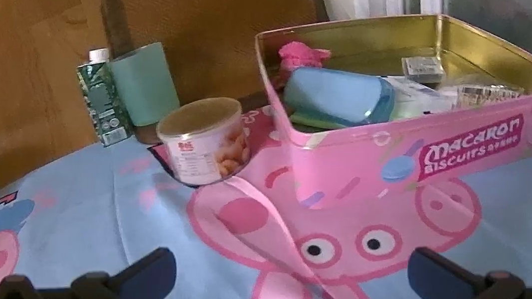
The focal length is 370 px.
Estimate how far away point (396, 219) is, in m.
0.279
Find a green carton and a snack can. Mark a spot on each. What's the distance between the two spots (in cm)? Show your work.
Green carton: at (101, 104), depth ≈ 45.4 cm
Snack can: at (206, 141), depth ≈ 32.7 cm
Offset in the image plane ≈ 19.7 cm
Depth offset = 45.4 − 32.7 = 12.7 cm
Total distance = √(offset in the image plane² + depth offset²) = √(19.7² + 12.7²) = 23.4 cm
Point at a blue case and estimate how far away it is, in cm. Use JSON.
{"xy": [333, 96], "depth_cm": 36.3}
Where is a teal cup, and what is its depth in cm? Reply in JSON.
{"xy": [143, 84], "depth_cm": 46.7}
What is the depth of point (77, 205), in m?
0.350
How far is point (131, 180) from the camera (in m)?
0.372
